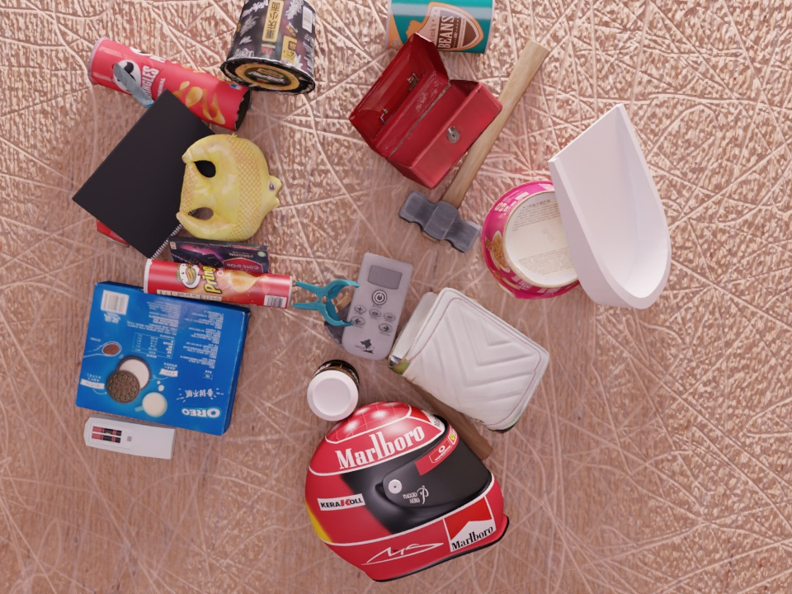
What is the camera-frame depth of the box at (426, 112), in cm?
107.3
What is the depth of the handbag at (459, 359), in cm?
109.4
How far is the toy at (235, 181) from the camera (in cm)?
112.2
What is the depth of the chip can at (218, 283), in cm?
113.3
